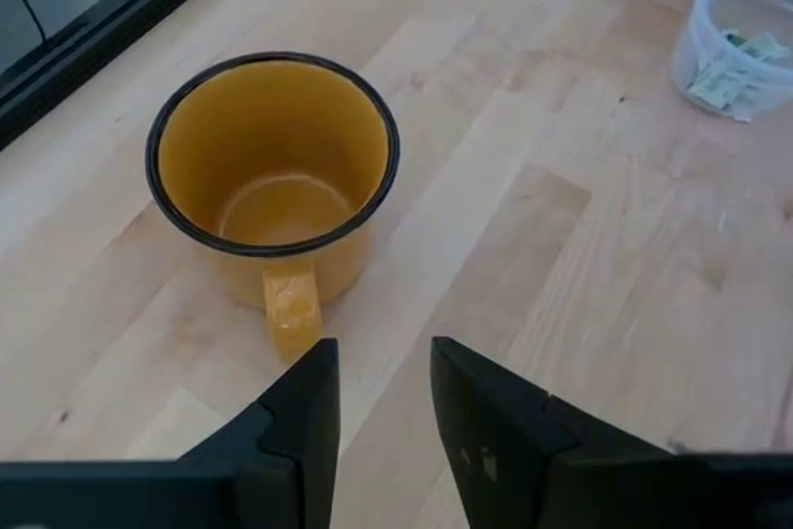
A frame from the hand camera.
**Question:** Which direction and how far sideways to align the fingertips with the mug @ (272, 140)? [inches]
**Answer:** 1.9 to the left

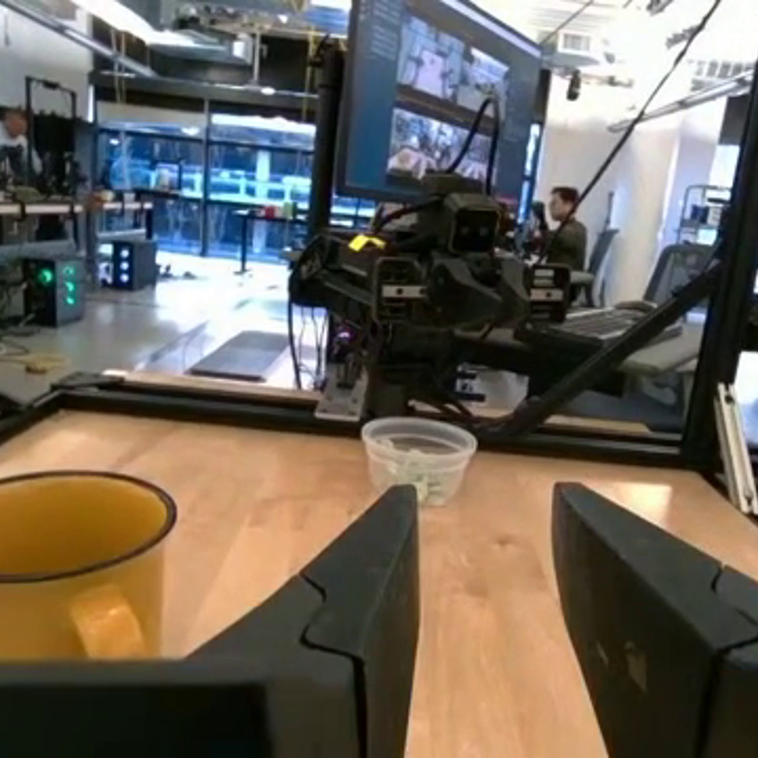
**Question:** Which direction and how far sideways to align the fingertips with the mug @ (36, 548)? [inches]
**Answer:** 8.6 to the left

